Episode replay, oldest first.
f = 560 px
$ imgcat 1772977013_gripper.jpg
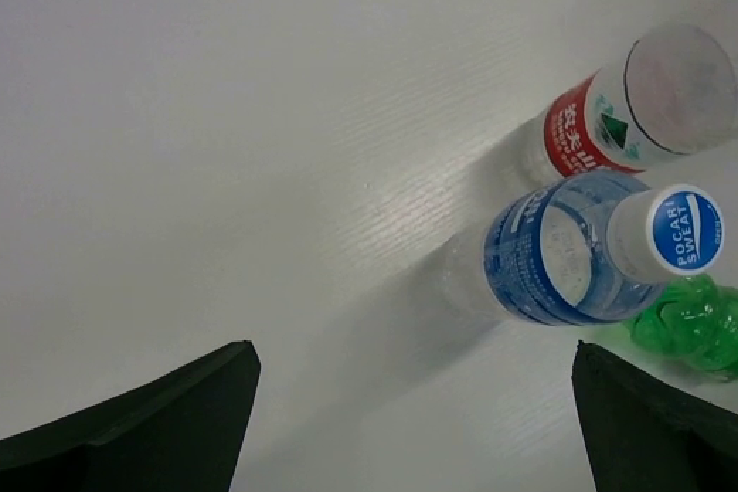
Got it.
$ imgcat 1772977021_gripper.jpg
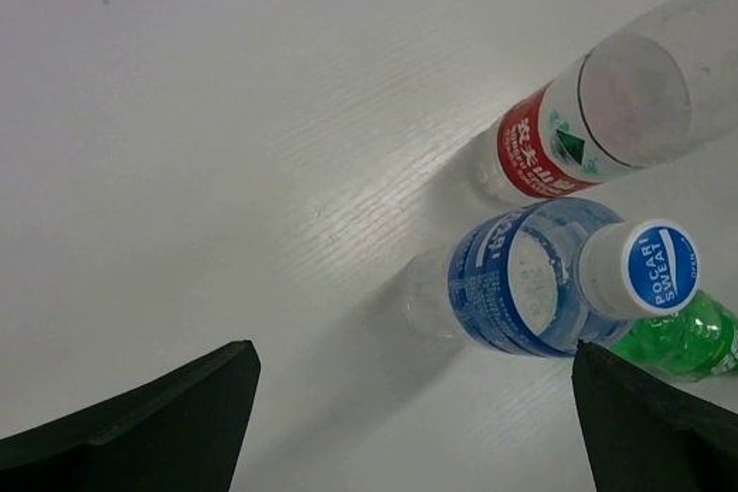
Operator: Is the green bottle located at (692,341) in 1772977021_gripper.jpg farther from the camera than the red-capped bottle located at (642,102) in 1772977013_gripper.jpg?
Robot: Yep.
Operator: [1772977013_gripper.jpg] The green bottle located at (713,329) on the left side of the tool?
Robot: Nope.
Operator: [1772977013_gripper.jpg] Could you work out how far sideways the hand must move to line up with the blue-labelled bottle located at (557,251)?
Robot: Right by 5.3 cm.
